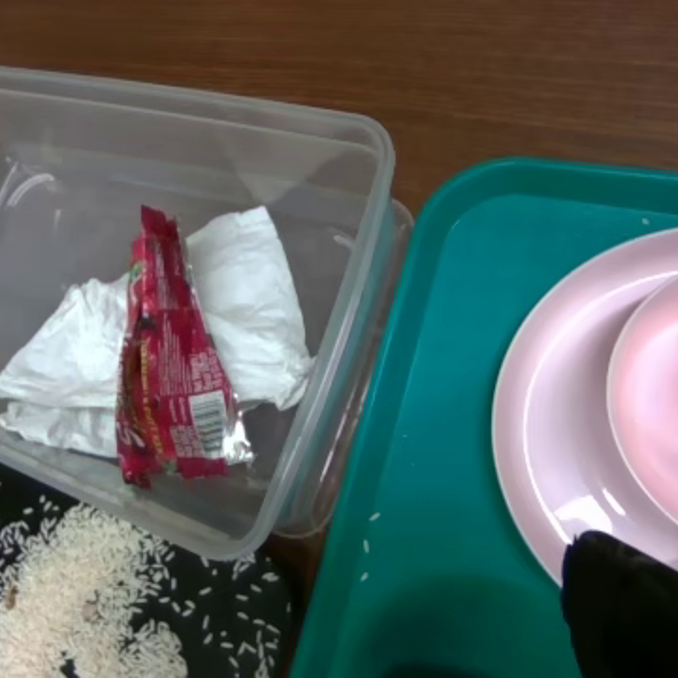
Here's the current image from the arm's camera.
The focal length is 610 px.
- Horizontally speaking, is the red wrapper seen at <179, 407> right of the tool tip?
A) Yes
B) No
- B) No
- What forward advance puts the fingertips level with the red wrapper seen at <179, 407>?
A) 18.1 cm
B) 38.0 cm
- A) 18.1 cm
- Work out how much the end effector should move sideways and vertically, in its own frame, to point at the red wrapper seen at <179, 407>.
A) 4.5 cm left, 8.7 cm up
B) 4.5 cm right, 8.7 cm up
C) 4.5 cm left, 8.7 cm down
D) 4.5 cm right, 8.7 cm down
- C) 4.5 cm left, 8.7 cm down
